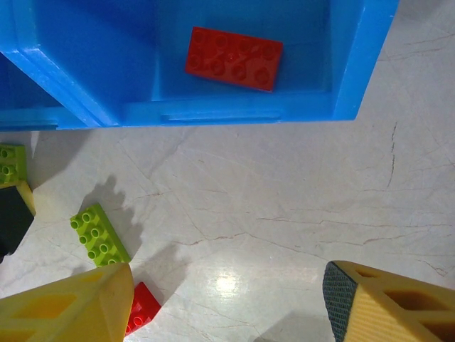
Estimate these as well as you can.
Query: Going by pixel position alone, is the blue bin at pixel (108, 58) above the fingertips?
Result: Yes.
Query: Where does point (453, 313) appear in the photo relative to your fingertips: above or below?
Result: Below.
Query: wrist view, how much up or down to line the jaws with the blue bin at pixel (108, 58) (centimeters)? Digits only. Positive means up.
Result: +6.0
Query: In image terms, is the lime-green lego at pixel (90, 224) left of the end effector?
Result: Yes.
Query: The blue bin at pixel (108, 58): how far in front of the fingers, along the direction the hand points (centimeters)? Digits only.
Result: 10.8
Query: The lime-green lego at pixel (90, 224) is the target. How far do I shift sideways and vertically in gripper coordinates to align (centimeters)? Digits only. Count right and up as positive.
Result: (-12.5, -8.4)
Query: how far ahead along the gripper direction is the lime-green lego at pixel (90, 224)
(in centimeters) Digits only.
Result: 14.0
